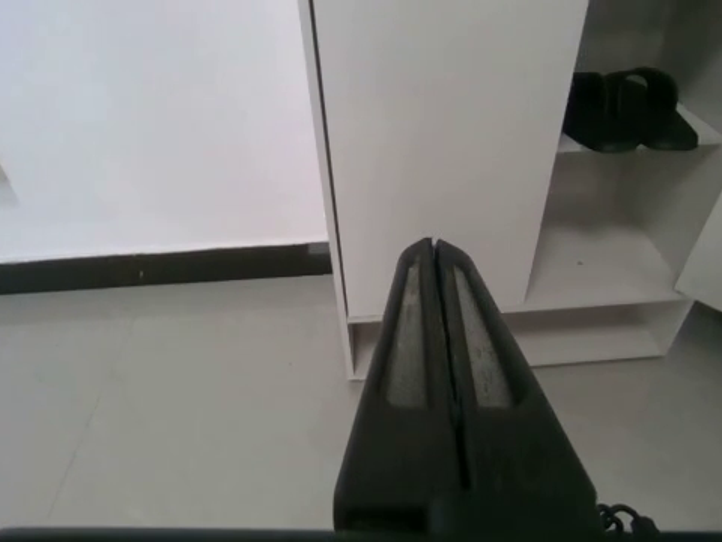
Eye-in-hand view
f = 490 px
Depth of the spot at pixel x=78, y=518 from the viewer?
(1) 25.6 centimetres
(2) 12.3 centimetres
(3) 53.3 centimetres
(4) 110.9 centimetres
3
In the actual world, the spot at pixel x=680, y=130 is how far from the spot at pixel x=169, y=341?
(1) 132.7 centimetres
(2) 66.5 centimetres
2
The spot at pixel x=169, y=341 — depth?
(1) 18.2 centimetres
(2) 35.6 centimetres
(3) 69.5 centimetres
3
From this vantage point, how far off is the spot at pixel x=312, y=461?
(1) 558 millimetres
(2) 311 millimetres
1
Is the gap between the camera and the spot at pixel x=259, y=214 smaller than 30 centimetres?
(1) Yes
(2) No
2
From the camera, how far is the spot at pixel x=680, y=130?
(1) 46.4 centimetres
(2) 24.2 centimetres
1
